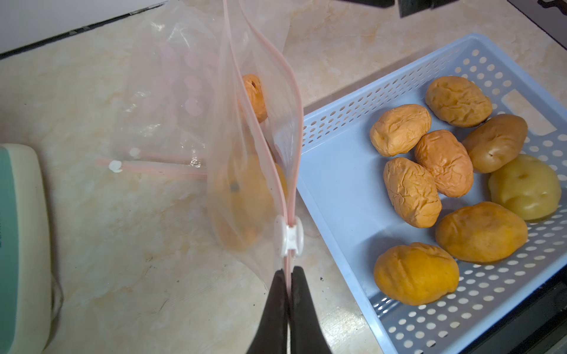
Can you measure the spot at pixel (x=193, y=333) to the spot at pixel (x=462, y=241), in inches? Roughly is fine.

13 in

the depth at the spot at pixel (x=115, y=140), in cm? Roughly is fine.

32 cm

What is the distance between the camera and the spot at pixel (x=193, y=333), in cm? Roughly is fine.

24 cm

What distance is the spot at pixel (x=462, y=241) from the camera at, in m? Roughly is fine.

0.23 m

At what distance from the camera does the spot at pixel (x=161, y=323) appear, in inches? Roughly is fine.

10 in

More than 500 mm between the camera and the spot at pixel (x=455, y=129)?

no

